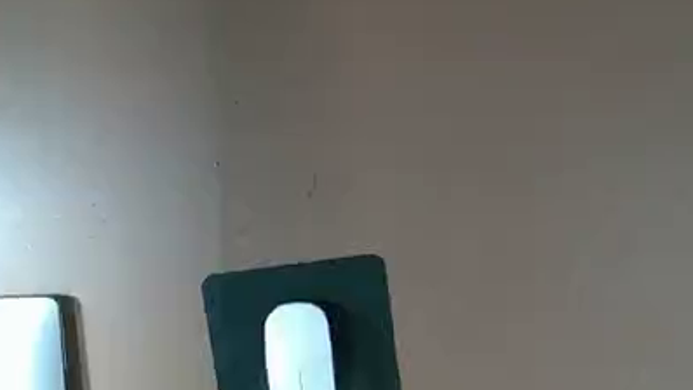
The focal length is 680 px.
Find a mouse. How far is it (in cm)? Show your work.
Pixel: (300, 363)
Endpoints: (265, 367), (333, 361)
Apparent size = √((333 − 265)² + (367 − 361)²) = 68 px
True size ≈ 6.1 cm
Depth = focal length × true size / apparent size = 680 × 6.1 / 68 = 61.0 cm
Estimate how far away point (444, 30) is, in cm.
58.0
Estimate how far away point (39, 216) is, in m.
0.601
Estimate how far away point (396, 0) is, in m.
0.578
